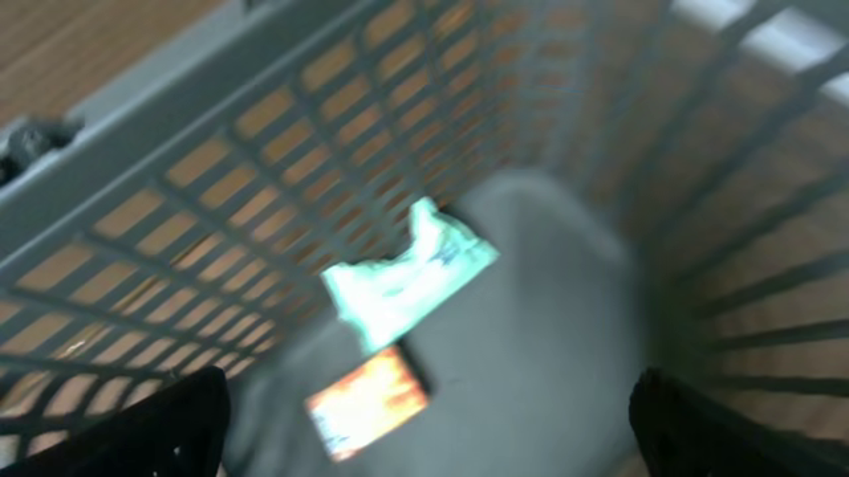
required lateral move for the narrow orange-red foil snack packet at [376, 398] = left
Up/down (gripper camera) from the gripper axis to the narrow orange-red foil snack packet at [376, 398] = down
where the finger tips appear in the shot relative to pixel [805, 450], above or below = above
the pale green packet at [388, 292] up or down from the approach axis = down
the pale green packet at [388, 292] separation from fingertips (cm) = 23.8
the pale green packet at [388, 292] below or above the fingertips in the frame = above
